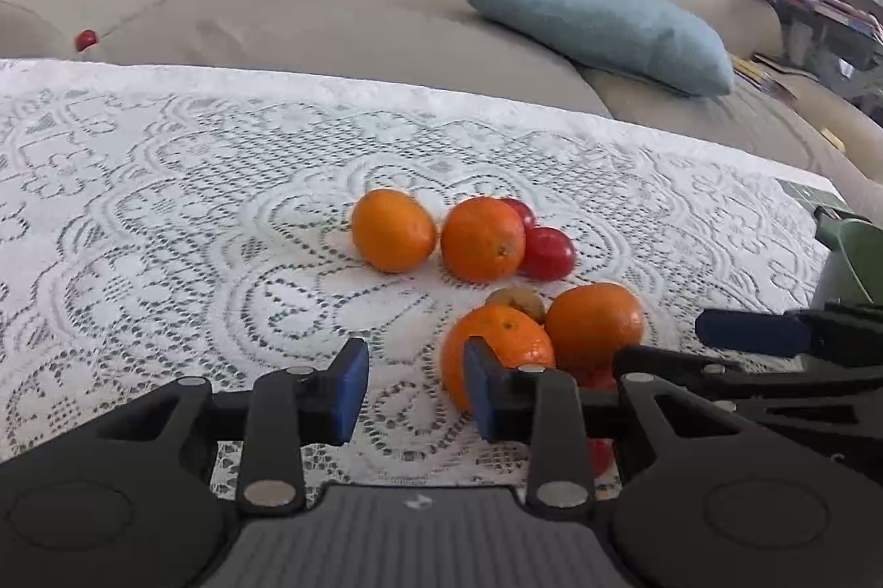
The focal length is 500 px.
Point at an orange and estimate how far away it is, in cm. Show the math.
Pixel: (394, 232)
Edges: (360, 200), (422, 262)
Size in the image = √((422 - 360)² + (262 - 200)²) = 88 px
Actual size ≈ 4.3 cm
Depth = focal length · actual size / size in the image = 500 · 4.3 / 88 = 24.4 cm
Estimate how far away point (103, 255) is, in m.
0.225
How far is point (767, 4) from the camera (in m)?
1.178
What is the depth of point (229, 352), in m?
0.197
